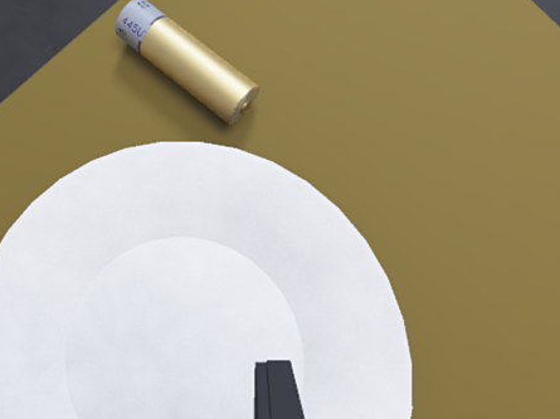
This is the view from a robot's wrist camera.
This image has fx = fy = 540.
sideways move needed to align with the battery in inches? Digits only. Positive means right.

0.2

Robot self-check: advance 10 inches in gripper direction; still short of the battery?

No.

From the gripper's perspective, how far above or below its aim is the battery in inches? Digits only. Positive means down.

-1.3

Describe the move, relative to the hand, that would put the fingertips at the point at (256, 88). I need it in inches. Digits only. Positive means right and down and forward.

1.4, -0.8, 5.9

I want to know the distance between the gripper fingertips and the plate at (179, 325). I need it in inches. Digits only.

5.2

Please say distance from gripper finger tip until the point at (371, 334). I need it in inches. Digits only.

5.3

